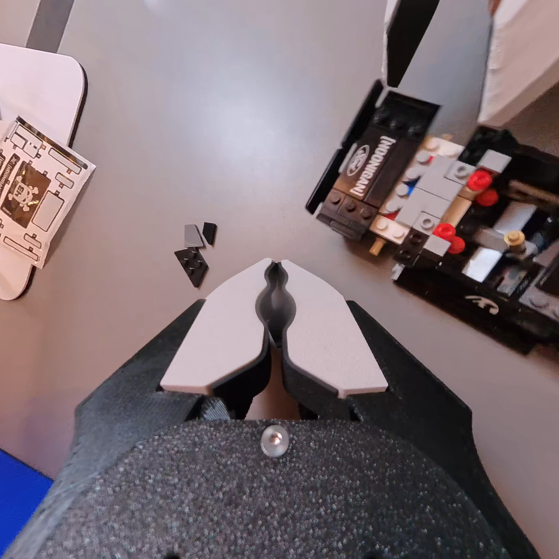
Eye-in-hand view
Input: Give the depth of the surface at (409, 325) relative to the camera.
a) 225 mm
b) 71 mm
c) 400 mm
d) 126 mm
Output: d
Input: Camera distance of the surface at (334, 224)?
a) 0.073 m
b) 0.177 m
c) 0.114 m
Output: c
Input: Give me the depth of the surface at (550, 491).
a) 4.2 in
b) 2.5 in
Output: a
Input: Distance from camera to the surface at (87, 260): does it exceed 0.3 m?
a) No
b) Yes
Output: a
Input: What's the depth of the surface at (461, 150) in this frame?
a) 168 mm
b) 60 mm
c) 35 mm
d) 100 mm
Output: d
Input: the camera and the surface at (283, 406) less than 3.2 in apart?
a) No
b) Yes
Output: a
